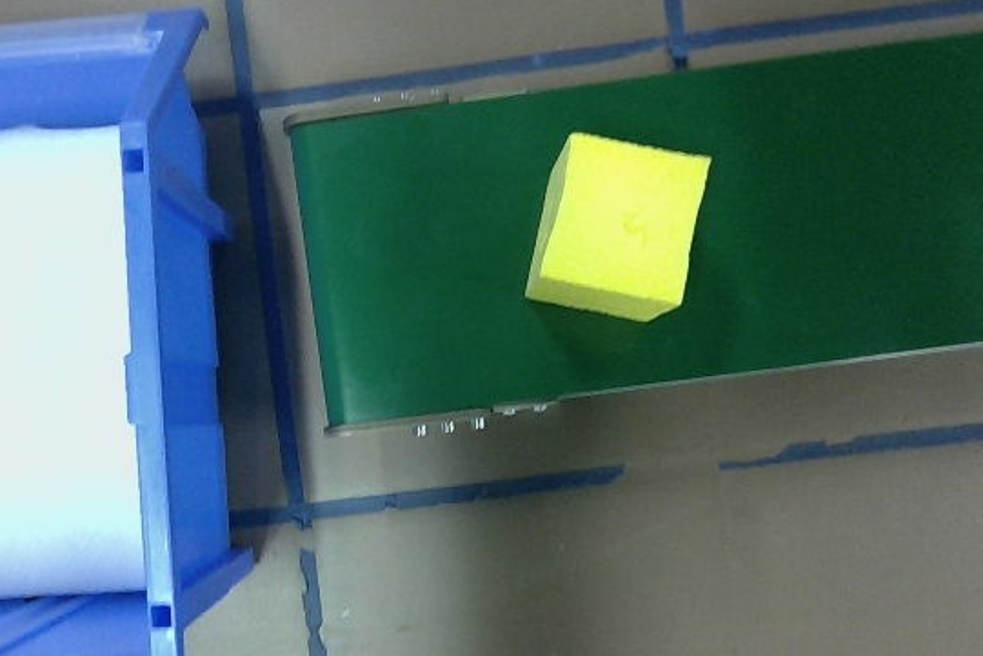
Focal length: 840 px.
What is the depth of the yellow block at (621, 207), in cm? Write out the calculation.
Actual size ≈ 7.4 cm
Edge pixels: (600, 313), (634, 143)
Size in pixels = sqrt((634 - 600)^2 + (313 - 143)^2) = 173 px
Depth = focal length * actual size / size in pixels = 840 * 7.4 / 173 = 35.9 cm
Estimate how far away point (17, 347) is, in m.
0.447
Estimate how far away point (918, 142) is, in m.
0.392
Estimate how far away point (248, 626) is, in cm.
47.9
